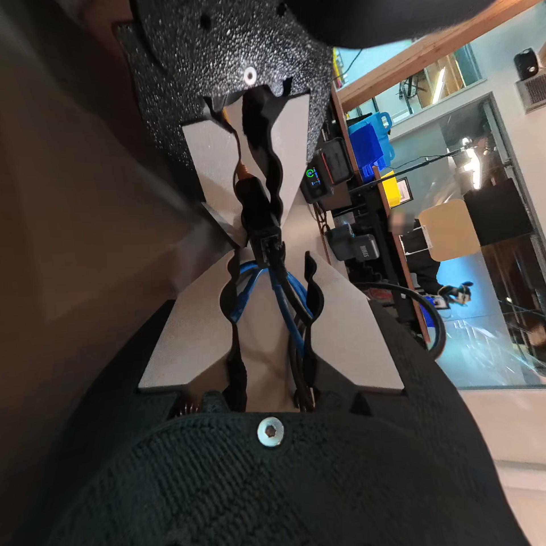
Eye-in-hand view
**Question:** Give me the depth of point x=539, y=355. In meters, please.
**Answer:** 2.847 meters

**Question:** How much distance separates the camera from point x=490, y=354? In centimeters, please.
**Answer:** 305.6 centimeters

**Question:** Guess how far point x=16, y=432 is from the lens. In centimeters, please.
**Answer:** 6.9 centimeters

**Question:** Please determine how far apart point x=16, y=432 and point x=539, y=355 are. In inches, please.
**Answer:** 177.0 inches

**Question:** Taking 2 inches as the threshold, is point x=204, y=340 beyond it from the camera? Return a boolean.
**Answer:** true

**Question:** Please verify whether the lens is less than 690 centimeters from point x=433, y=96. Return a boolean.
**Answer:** true

